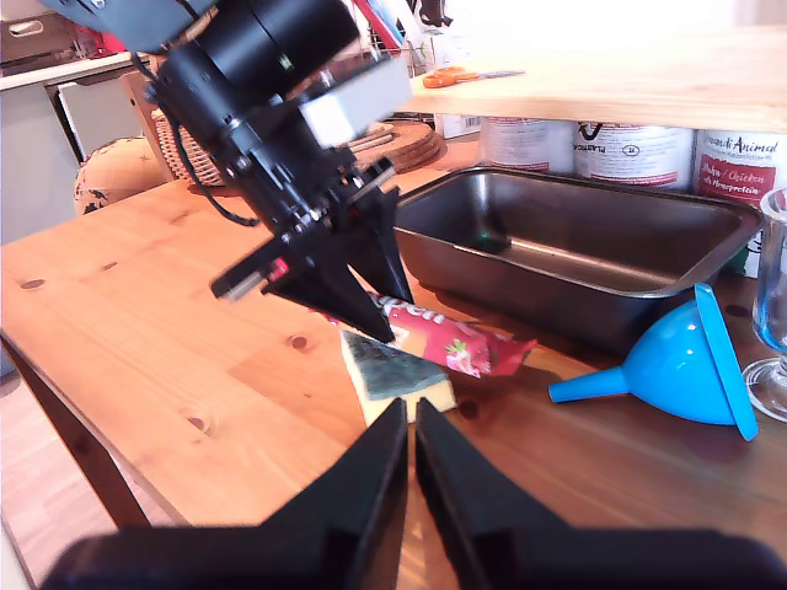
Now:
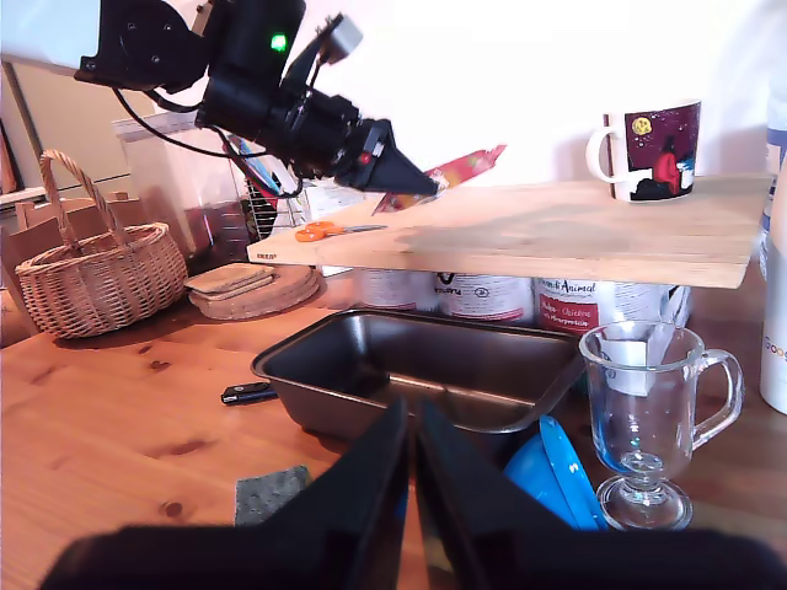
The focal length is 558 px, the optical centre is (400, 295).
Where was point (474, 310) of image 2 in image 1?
[618, 171]
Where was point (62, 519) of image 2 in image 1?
[201, 341]
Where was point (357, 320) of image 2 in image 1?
[481, 178]
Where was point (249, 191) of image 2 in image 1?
[371, 41]
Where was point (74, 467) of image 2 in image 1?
[210, 298]
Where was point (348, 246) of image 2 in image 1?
[480, 93]
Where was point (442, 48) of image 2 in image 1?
out of view
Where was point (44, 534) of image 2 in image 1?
[186, 352]
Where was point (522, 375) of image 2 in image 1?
[666, 246]
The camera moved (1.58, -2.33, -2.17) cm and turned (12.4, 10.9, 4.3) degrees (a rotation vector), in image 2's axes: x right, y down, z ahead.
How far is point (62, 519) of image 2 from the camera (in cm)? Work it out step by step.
Match in image 1: (201, 341)
Lens distortion: small
Without the rotation = (201, 341) rotated by (-12.4, -10.9, -4.3) degrees = (67, 500)
Disparity in y = 500 − 519 = -19 px
Pixels from centre = 500 − 295 = 205 px
Depth = (focal length × move down − pixels from centre × move ahead) ÷ disparity = (558 × (-2.33) − 205 × (-2.17)) ÷ (-19) = (-1300.14 − (-444.85)) ÷ (-19) = -855.29 ÷ (-19) = 45.0 cm
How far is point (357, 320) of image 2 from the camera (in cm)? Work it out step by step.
Match in image 1: (481, 178)
Lens distortion: small
Without the rotation = (481, 178) rotated by (-12.4, -10.9, -4.3) degrees = (369, 300)
Disparity in y = 300 − 320 = -20 px
Pixels from centre = 300 − 295 = 5 px
Depth = (focal length × move down − pixels from centre × move ahead) ÷ disparity = (558 × (-2.33) − 5 × (-2.17)) ÷ (-20) = (-1300.14 − (-10.85)) ÷ (-20) = -1289.29 ÷ (-20) = 64.5 cm
